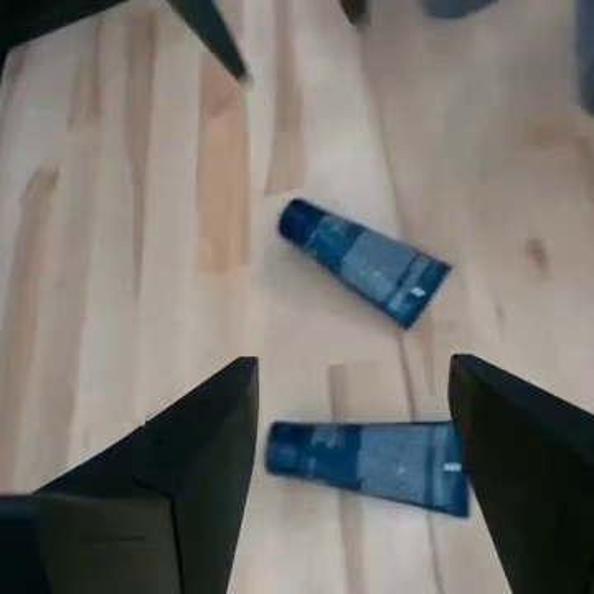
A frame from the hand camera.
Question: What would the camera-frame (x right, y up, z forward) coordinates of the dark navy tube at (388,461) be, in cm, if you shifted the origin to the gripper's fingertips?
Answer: (2.6, -6.4, 15.5)

